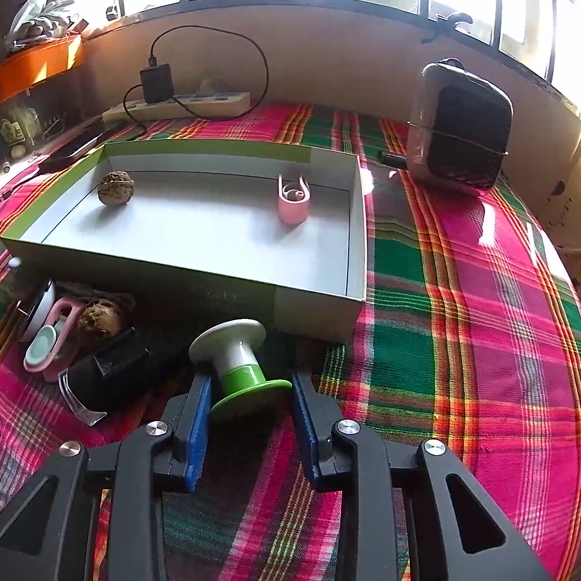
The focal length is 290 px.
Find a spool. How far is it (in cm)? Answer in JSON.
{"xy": [227, 346], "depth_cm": 11.2}
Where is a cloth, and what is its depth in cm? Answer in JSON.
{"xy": [472, 348], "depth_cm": 13.1}
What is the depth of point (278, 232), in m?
0.190
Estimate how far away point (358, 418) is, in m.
0.114
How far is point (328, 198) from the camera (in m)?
0.213
